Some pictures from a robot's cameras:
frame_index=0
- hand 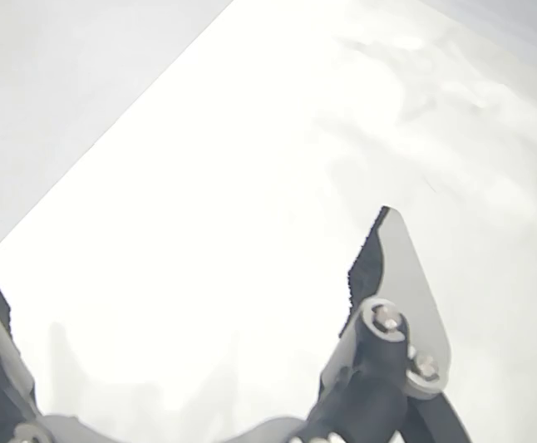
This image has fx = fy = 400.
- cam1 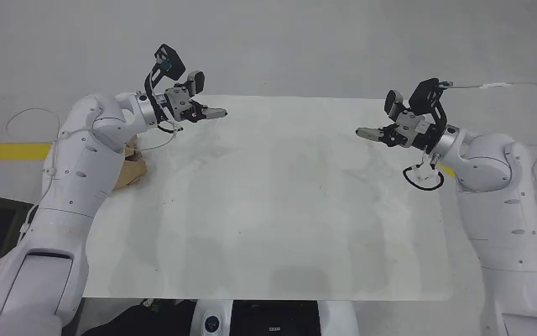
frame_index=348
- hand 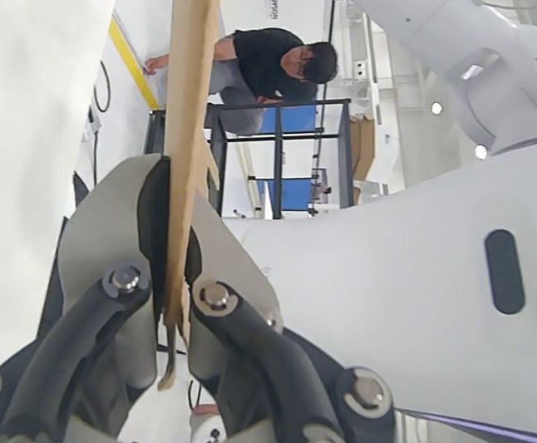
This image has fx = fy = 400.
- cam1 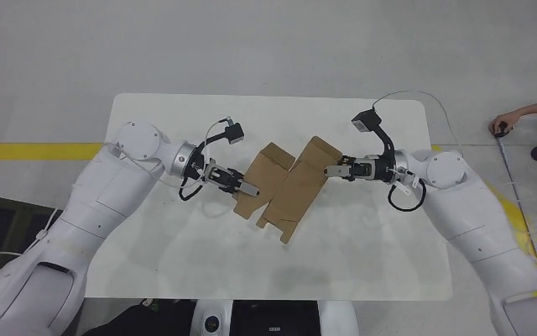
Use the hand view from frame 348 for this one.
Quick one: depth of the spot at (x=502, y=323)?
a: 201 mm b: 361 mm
b
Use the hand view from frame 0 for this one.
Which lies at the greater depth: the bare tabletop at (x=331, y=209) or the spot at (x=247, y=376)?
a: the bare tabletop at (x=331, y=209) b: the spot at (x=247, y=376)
a
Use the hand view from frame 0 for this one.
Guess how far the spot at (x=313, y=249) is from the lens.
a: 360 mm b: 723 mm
a
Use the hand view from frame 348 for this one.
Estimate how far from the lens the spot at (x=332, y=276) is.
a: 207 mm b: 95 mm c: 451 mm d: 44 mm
c
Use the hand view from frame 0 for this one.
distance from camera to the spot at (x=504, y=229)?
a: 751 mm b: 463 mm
b
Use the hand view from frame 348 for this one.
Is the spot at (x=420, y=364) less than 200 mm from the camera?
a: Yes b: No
b
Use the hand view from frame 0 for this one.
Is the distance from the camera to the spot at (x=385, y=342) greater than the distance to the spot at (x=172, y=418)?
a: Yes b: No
b
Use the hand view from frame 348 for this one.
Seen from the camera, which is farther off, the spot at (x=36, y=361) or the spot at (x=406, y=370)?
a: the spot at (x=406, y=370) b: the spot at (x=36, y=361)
a
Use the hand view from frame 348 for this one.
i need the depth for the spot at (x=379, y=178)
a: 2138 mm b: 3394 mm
a
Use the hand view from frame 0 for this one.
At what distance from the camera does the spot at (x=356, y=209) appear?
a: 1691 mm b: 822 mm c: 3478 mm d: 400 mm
d
